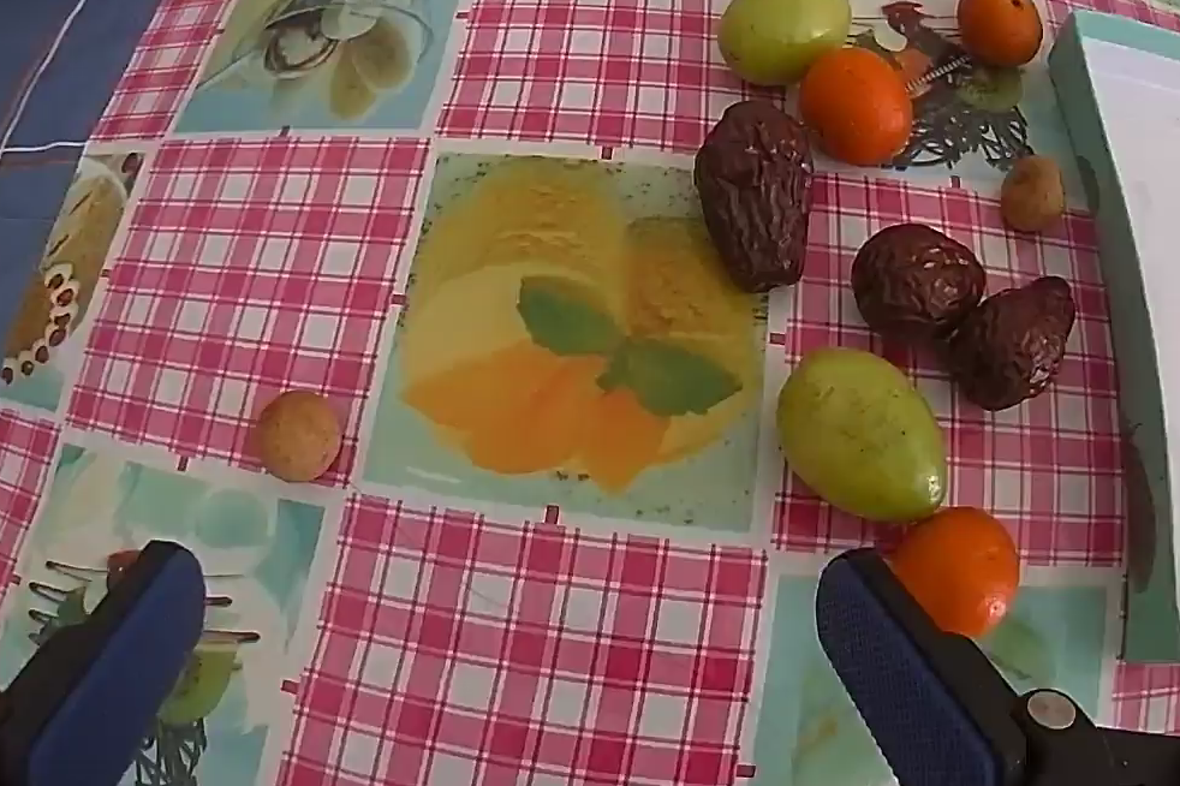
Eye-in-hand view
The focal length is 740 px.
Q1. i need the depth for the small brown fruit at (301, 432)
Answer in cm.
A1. 20.5 centimeters.

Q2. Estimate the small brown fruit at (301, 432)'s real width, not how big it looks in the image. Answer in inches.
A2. 1.0 inches.

